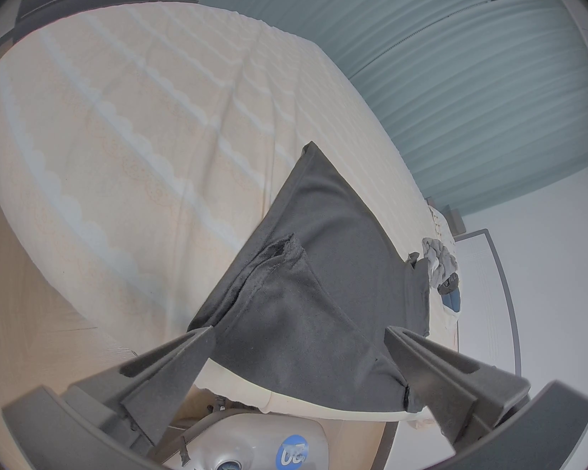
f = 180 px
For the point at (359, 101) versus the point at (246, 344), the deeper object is the point at (359, 101).
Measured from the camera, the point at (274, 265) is 6.6 inches away.
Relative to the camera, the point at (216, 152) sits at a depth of 6.8 inches.
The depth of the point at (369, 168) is 18.9 inches.
